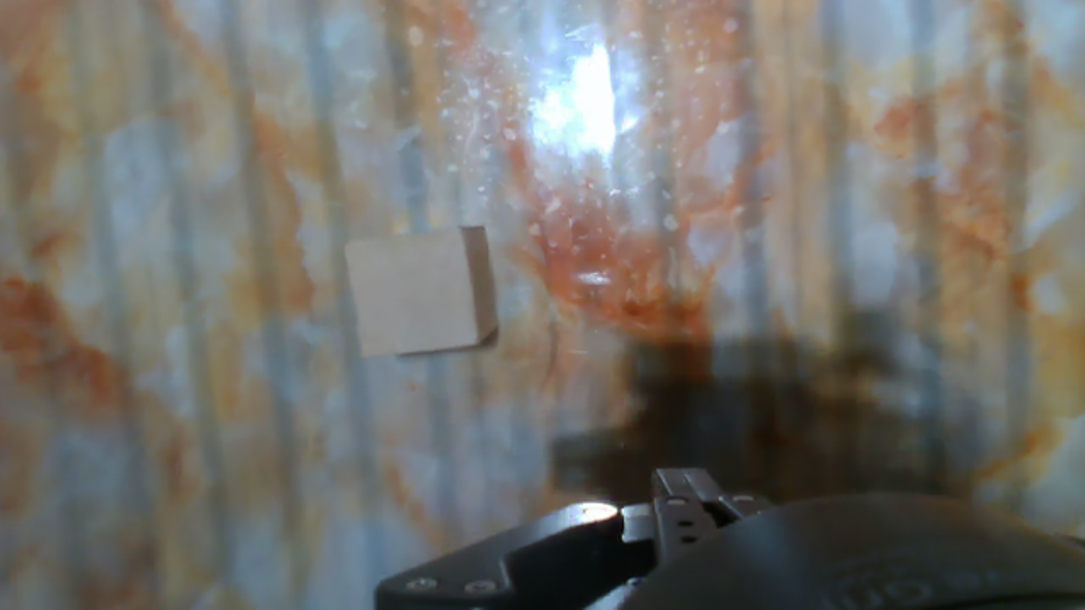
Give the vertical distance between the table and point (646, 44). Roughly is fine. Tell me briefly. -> Its height is 0 centimetres.
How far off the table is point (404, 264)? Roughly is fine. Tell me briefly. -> It's 6 centimetres up.
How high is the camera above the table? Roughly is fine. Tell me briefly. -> It's 42 centimetres up.
